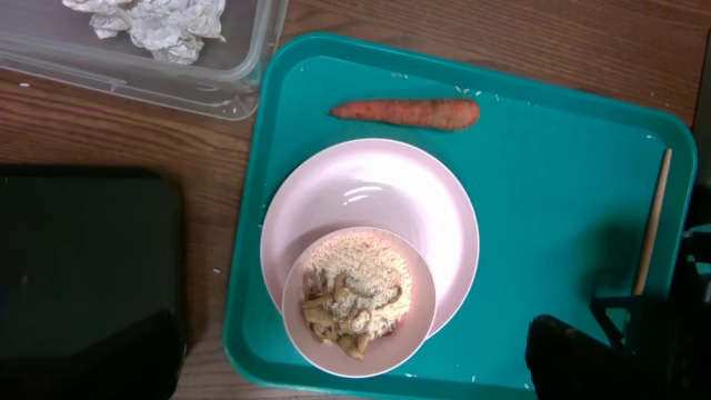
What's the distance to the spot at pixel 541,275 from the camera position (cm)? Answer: 34.5 centimeters
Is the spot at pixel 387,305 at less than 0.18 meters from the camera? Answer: nope
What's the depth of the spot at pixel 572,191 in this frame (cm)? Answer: 34.3 centimeters
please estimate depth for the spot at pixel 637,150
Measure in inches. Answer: 13.8 inches
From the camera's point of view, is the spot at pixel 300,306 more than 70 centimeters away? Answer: nope
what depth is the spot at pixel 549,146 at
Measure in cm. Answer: 33.7 centimeters
